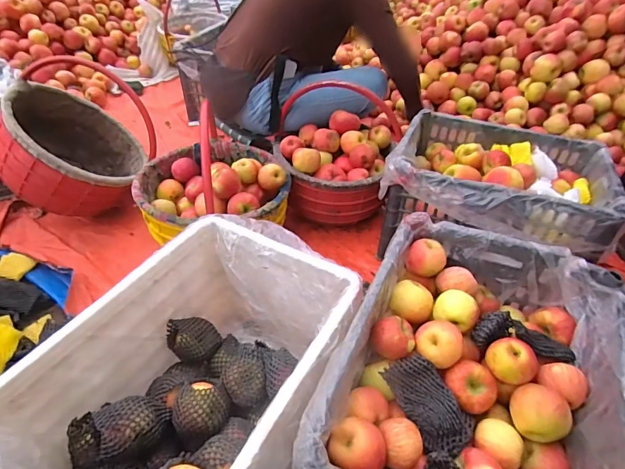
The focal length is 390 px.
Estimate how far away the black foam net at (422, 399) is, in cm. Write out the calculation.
Edge pixels: (398, 359), (458, 454)
Real size ~ 16.5 cm
Size in pixels = sqrt((458 - 398)**2 + (454 - 359)**2) = 112 px
Distance = focal length * real size / size in pixels = 390 * 16.5 / 112 = 57.5 cm
